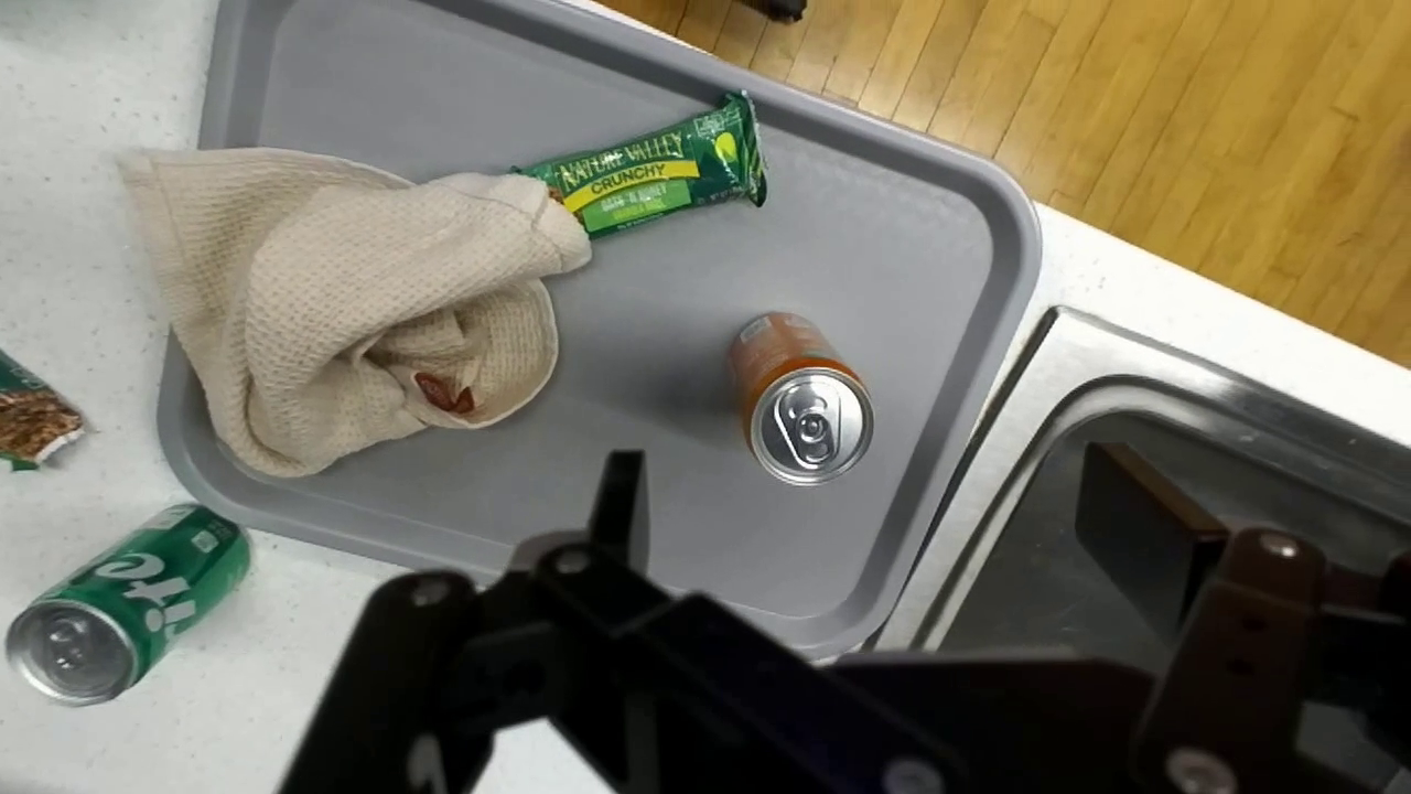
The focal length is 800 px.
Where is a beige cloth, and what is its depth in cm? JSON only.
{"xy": [331, 288], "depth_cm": 33.6}
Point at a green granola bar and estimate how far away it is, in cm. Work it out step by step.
Location: (661, 171)
Edges: (568, 210), (759, 144)
Apparent size = sqrt((759 - 568)**2 + (210 - 144)**2) = 202 px
True size ~ 9.9 cm
Distance = focal length * true size / apparent size = 800 * 9.9 / 202 = 39.2 cm
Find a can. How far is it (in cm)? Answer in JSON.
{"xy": [810, 424], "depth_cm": 34.2}
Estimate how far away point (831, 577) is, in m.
0.48
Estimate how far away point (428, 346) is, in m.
0.38
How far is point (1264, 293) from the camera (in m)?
1.35
